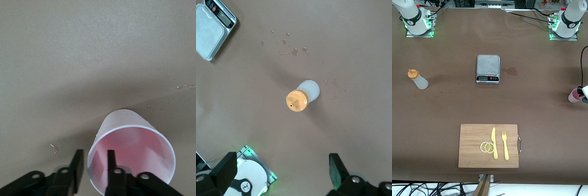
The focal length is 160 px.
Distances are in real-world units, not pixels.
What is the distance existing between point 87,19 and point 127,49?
0.06 m

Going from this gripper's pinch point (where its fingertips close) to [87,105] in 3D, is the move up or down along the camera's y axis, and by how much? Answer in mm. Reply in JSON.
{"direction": "up", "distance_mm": 54}

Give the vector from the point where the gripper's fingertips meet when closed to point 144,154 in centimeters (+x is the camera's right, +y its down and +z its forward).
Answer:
(5.8, 0.2, 1.9)

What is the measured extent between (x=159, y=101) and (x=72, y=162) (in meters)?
0.13

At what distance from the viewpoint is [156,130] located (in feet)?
0.41

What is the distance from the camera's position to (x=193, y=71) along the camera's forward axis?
0.627ft

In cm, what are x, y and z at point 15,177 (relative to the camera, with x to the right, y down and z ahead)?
(-12.1, 11.7, 23.5)

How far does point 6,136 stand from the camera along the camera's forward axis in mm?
222

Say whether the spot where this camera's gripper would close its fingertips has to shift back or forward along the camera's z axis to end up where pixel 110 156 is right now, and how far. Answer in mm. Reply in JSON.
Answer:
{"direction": "back", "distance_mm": 20}

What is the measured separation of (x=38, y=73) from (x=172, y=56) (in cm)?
16.7

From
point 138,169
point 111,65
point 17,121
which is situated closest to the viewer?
point 138,169

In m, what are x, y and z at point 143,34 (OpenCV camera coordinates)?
(0.054, -0.075, 0.185)

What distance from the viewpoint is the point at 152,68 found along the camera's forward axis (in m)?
0.19

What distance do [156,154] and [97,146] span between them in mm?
66

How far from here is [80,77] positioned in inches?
7.86

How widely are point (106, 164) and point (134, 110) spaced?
0.08 meters

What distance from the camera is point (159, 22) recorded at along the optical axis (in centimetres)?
18.2

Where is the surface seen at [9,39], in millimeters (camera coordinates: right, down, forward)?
(-105, -71, 194)

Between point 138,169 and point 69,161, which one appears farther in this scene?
point 69,161

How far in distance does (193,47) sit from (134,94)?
0.09 meters

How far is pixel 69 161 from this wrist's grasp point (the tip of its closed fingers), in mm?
77

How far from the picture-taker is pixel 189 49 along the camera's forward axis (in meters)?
0.19

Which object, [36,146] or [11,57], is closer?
[11,57]

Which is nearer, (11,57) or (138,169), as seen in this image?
(138,169)

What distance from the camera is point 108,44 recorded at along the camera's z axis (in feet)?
0.62

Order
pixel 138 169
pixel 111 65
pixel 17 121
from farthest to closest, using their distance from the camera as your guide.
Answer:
pixel 17 121, pixel 111 65, pixel 138 169

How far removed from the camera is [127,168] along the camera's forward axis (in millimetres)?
170
